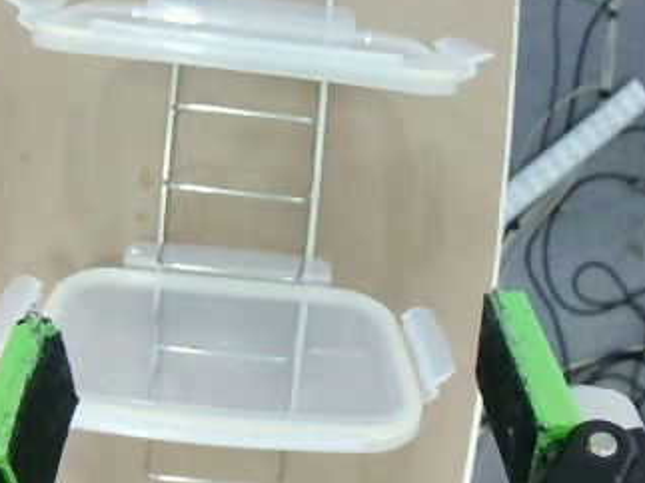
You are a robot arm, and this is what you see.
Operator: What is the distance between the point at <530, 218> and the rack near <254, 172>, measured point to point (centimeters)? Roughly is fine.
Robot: 123 cm
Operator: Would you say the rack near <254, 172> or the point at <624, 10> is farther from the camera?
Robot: The point at <624, 10>
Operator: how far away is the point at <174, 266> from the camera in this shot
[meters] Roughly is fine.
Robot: 0.43 m
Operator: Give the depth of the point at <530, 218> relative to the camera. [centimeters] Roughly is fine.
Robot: 156 cm
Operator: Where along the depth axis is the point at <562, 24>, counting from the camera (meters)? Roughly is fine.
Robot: 1.51 m
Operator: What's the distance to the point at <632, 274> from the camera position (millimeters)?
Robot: 1566 mm
